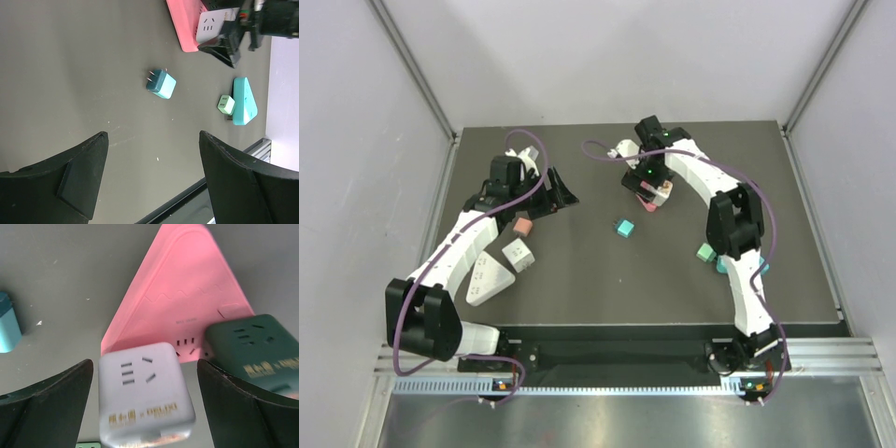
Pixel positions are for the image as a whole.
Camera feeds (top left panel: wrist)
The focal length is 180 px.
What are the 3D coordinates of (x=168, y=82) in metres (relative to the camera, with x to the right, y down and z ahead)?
(0.032, -0.055, 0.340)

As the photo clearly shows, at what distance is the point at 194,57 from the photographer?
1.350ft

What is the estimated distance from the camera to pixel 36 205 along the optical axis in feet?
0.208

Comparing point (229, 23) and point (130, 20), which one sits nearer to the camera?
point (229, 23)

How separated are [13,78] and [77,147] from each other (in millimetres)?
178

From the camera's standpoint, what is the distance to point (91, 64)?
0.900ft

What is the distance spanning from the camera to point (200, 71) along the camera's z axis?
431 mm

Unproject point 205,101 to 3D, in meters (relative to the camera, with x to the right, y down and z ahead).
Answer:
(0.136, -0.028, 0.460)

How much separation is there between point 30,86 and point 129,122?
0.159 meters

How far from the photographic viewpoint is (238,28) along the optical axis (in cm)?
23.2

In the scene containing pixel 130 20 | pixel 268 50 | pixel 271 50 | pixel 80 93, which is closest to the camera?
pixel 80 93

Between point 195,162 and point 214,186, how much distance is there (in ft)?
1.248

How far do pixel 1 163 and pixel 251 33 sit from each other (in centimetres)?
36.7

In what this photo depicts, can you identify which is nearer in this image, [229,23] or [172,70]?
[229,23]

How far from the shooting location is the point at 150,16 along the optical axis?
12.81 inches

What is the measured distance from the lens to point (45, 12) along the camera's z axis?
0.230m

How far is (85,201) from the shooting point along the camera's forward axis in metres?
0.102
